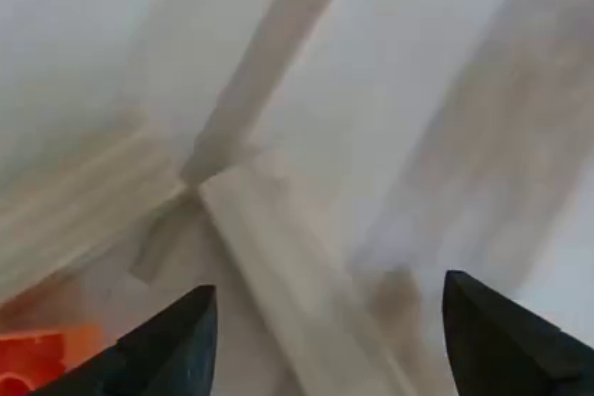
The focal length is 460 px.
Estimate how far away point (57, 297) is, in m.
0.122
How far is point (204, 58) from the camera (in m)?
0.128
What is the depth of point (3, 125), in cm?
12.6
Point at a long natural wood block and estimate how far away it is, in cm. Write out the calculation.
Position in the image: (58, 218)
Edge pixels: (9, 189), (57, 270)
Apparent span = √((57 - 9)² + (270 - 189)²) = 94 px
Real span ≈ 2.3 cm
Depth = focal length × real span / apparent span = 460 × 2.3 / 94 = 11.3 cm
